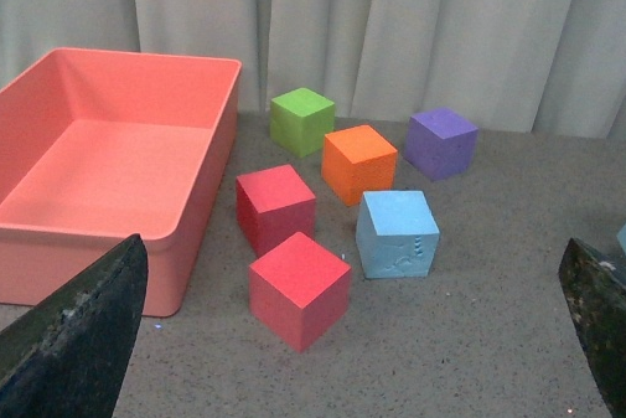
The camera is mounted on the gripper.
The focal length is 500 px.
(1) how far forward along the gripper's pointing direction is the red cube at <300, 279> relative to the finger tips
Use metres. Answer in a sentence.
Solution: Moving straight along its axis, the tool tip reaches the level of the red cube at <300, 279> after 0.207 metres.
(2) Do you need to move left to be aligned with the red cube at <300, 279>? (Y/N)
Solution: Y
